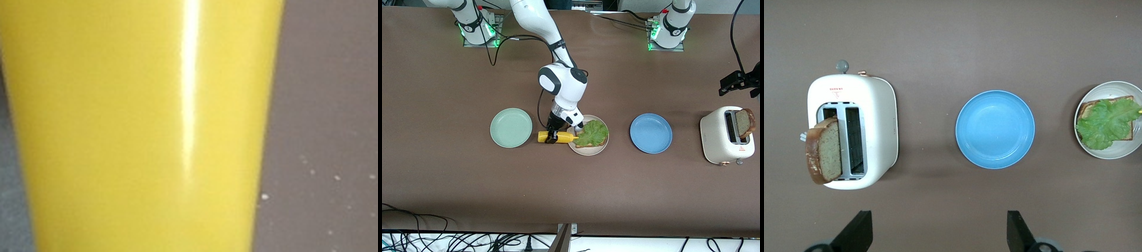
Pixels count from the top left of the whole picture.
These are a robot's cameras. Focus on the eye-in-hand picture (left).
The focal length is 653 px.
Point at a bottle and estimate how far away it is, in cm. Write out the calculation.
Position in the image: (133, 187)
Edge pixels: (5, 84), (271, 84)
Size in the image = 271 − 5 = 266 px
Real size ≈ 3.4 cm
Depth = focal length × real size / size in the image = 653 × 3.4 / 266 = 8.3 cm
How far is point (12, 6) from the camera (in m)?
0.077
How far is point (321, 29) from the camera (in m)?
0.228
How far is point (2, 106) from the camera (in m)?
0.190
